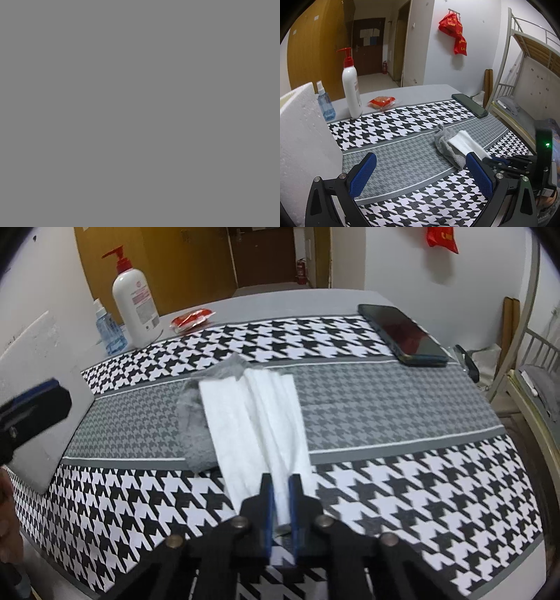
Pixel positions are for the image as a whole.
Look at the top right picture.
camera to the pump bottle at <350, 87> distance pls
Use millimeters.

Depth: 217 mm.

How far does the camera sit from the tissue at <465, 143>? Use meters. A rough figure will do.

About 0.21 m from the camera.

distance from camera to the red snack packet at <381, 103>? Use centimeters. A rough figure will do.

Somewhere near 31 cm.

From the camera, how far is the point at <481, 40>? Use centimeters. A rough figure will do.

121 cm.

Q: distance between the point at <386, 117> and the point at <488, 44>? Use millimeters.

I get 2182 mm.

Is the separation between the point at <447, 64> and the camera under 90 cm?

no

